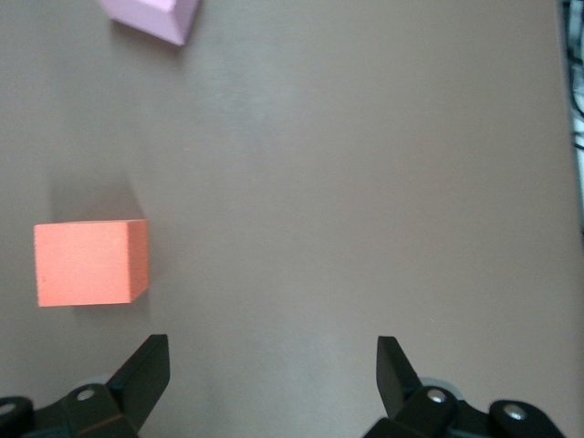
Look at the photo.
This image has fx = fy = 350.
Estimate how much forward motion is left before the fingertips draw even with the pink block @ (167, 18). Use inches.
4.4 inches
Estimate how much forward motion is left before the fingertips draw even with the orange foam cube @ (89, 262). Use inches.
3.5 inches
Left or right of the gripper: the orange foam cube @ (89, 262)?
Left
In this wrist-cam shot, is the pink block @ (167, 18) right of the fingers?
No
